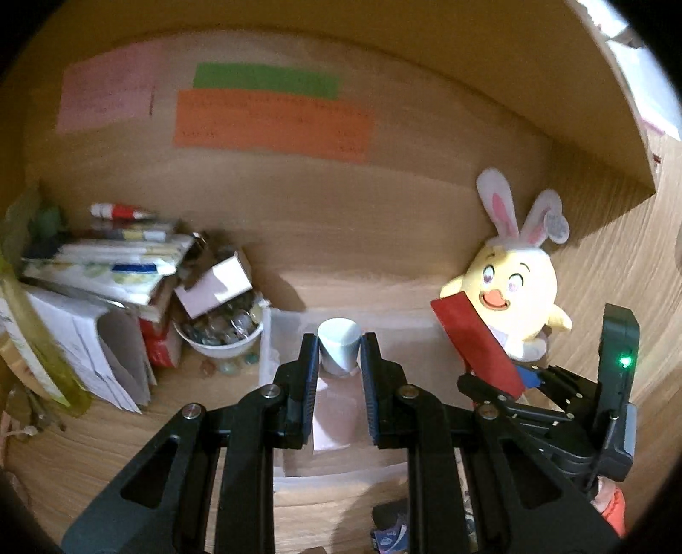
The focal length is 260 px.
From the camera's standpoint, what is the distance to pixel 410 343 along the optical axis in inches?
13.64

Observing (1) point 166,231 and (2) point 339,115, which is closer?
(1) point 166,231

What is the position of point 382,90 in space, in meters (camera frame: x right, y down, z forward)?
(0.044, -0.196, 0.225)

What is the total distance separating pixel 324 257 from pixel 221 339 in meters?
0.160

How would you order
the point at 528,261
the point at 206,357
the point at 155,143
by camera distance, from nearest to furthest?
the point at 155,143 → the point at 206,357 → the point at 528,261

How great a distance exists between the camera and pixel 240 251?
0.248 metres

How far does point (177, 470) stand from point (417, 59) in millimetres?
327

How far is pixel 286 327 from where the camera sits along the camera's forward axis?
0.841 feet

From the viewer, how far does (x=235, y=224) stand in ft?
0.887

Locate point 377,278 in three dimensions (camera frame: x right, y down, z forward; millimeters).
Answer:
(52, 3, 368)

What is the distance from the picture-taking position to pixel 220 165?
230 mm

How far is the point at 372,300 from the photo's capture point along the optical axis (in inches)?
15.30

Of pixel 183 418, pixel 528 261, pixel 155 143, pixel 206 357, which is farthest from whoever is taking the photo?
pixel 528 261

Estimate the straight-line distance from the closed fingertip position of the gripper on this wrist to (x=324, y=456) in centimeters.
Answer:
14.8

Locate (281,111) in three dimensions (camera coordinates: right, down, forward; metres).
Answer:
(-0.059, -0.162, 0.216)

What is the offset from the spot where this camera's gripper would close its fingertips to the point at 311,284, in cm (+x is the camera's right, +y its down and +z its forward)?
(-3.8, -2.3, 21.4)

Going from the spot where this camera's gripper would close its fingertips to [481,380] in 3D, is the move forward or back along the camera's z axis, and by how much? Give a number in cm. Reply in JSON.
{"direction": "forward", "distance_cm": 4.9}

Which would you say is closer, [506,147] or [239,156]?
[239,156]

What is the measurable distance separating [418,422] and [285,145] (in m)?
0.259

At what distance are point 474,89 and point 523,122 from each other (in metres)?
0.120

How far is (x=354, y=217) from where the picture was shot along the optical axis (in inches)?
12.07

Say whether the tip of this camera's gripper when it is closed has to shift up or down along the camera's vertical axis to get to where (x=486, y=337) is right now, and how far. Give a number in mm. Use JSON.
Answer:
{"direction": "down", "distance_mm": 23}

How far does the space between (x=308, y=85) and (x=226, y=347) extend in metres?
0.267

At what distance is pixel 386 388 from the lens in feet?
0.269

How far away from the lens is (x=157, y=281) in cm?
15.9

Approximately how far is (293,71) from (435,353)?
383 mm
